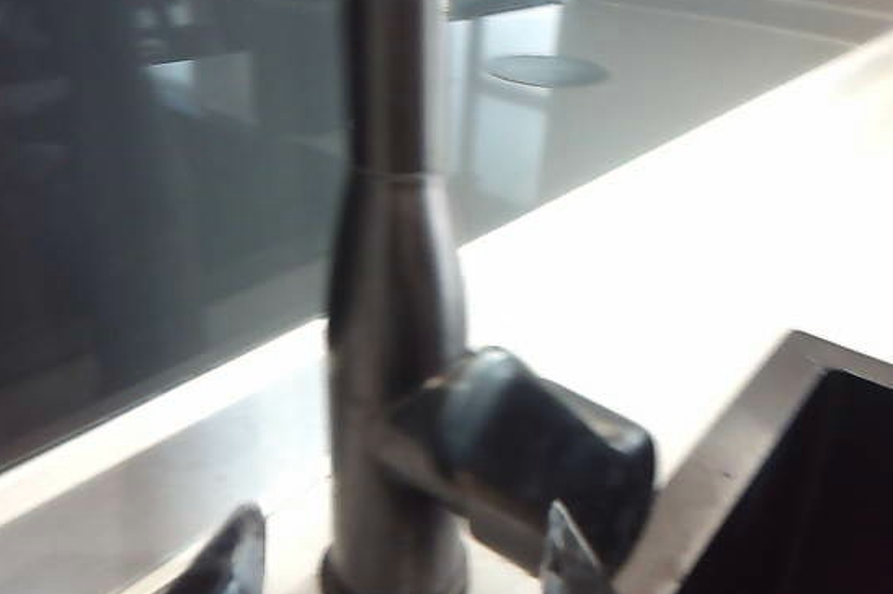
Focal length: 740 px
Depth-wise, along the approach, the faucet near <449, 431> lies in front of the fingers by 7 centimeters.
